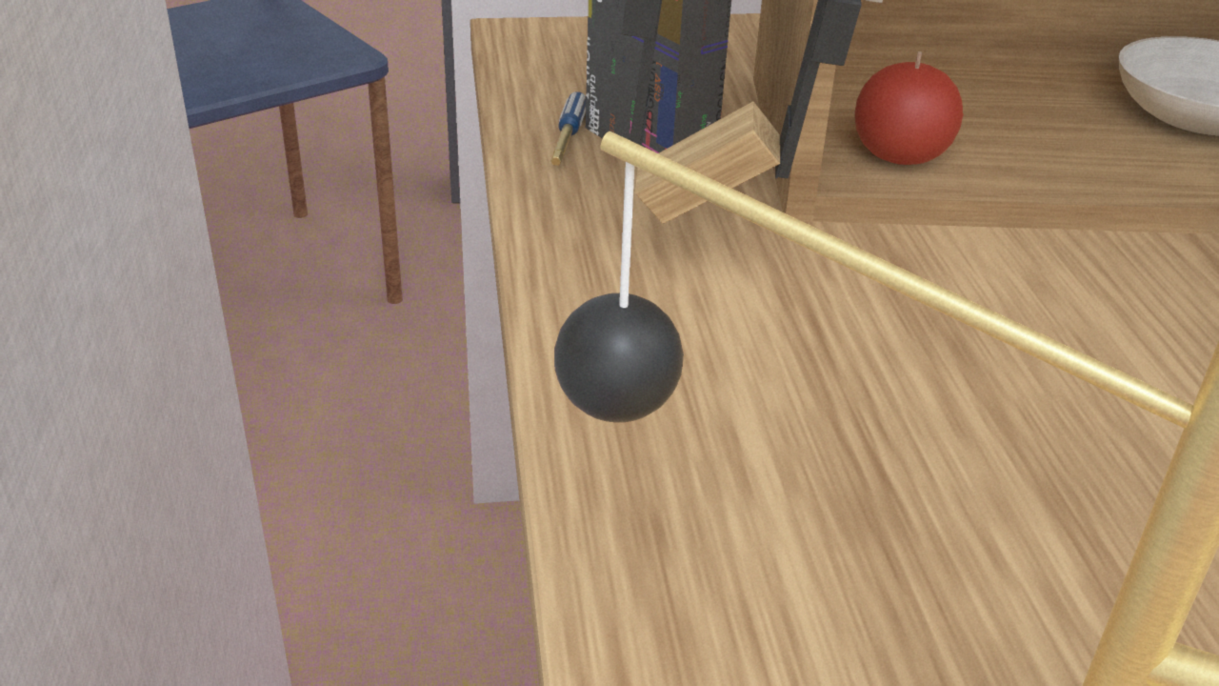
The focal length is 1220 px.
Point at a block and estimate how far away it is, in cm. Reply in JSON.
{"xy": [714, 157], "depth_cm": 61.1}
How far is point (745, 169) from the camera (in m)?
0.61
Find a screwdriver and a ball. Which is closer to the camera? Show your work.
Screwdriver: at (569, 123), depth ≈ 82.4 cm
Ball: at (618, 357), depth ≈ 35.4 cm
Compare the depths: 35.4 < 82.4
Closer: ball
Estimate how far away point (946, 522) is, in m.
0.53
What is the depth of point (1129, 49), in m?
0.86
